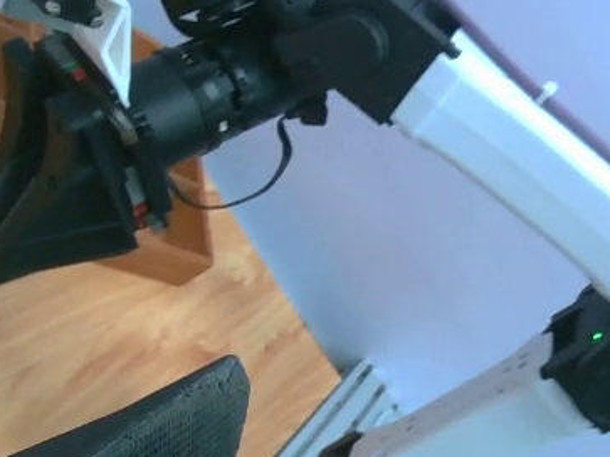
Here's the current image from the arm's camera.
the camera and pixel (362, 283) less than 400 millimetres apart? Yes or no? No
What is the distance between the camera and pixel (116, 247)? 427 millimetres or so.
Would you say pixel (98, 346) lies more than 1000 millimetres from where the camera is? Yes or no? No
